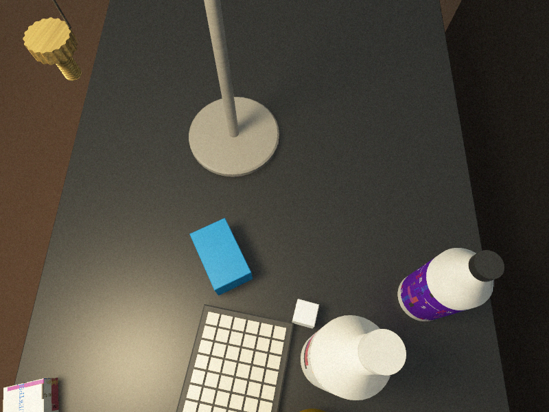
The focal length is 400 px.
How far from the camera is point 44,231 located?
143.5 centimetres

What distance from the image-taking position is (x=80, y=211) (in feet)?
2.083

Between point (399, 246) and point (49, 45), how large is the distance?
20.52 inches

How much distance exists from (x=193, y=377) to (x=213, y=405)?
0.144ft

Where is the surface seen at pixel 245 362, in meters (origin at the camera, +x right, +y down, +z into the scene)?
(-0.039, 0.209, 0.537)

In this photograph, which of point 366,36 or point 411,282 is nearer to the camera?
point 411,282

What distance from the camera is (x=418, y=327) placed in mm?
571

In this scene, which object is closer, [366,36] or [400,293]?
[400,293]

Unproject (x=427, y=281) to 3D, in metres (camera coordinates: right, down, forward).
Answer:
(0.181, 0.089, 0.474)

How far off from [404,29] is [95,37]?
4.918ft

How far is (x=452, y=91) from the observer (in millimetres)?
725

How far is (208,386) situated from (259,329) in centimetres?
9.8

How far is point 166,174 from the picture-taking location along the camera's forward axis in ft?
2.166

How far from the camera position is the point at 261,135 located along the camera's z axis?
67.2 cm

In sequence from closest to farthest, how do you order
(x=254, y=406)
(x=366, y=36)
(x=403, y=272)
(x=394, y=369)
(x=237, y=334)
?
(x=394, y=369) < (x=254, y=406) < (x=237, y=334) < (x=403, y=272) < (x=366, y=36)

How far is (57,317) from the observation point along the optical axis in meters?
0.574

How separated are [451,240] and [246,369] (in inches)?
14.27

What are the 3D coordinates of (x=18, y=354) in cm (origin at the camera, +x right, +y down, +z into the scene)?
(-82.0, 47.5, 128.1)

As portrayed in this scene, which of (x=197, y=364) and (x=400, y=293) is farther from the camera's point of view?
(x=400, y=293)

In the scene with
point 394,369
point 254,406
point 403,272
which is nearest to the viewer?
point 394,369

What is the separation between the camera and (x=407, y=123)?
69.9cm

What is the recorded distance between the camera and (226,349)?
0.546m

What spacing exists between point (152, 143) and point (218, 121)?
11.9 cm
